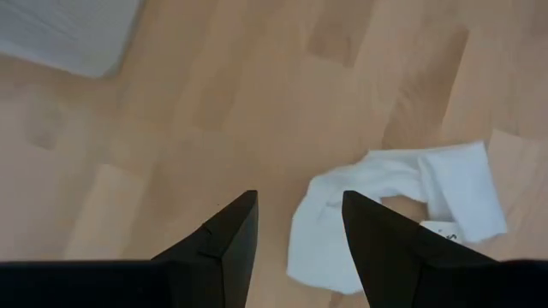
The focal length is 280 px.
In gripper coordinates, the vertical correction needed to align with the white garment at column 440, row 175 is 3.4 centimeters down.
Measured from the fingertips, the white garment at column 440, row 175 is 16.5 centimeters away.
